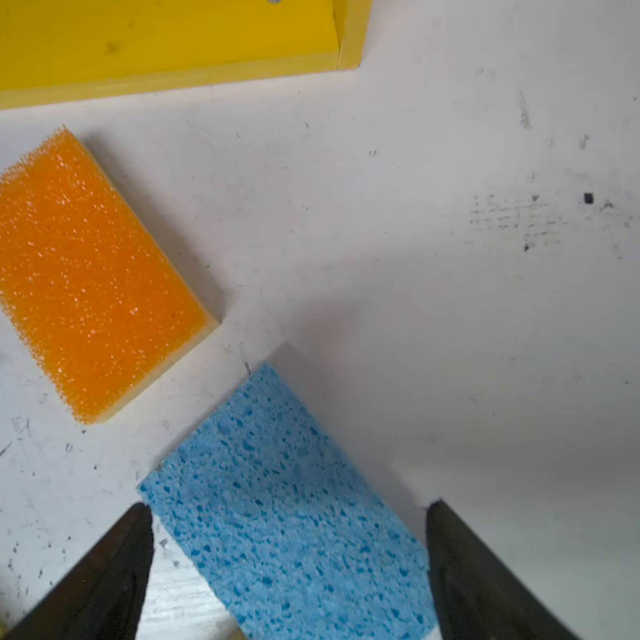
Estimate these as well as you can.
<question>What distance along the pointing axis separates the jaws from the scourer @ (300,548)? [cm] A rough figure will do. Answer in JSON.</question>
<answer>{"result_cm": 3}</answer>
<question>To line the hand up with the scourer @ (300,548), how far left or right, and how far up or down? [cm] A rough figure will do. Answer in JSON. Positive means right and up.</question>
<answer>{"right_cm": 1, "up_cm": -6}</answer>
